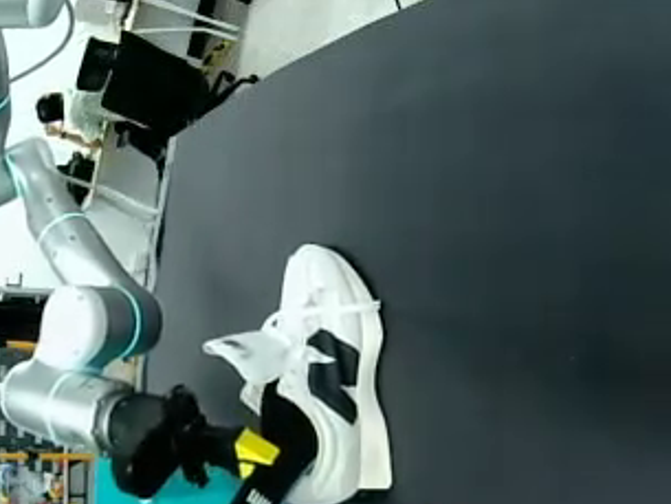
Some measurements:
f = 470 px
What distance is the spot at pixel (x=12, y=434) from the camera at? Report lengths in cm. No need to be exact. 228 cm
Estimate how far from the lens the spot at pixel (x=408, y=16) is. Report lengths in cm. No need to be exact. 53 cm
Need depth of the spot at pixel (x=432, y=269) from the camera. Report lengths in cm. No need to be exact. 45 cm
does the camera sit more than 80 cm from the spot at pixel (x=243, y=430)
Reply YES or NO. NO
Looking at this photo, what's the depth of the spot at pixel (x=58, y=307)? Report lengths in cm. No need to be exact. 48 cm
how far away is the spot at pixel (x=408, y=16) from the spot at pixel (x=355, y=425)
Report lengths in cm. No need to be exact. 48 cm
